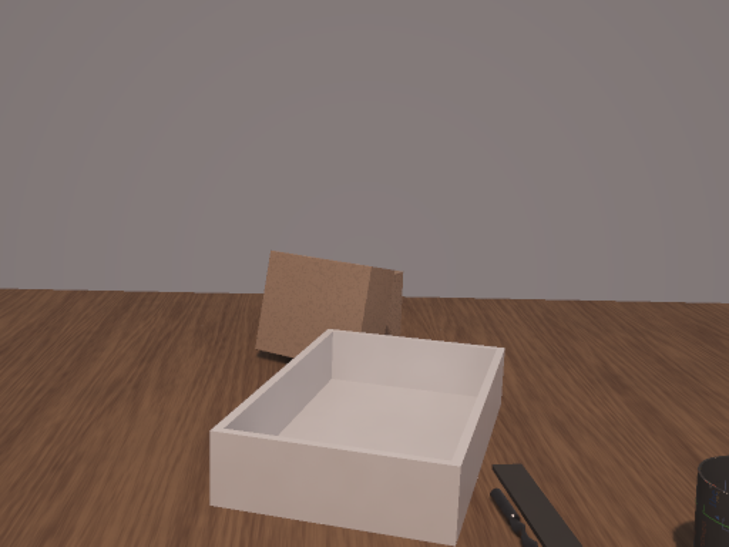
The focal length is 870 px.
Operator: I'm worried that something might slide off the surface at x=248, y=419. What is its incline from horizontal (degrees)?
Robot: 89 degrees
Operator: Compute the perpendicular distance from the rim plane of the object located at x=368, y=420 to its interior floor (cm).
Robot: 4.2 cm
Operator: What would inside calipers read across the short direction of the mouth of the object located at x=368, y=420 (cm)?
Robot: 13.9 cm
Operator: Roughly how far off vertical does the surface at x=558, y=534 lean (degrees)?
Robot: 90 degrees
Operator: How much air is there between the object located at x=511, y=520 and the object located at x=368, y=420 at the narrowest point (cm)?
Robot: 1.2 cm
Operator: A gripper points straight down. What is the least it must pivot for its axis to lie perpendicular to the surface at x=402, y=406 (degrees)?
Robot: 0 degrees
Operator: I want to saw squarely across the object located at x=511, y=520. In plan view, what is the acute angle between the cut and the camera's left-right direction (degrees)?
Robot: 10 degrees
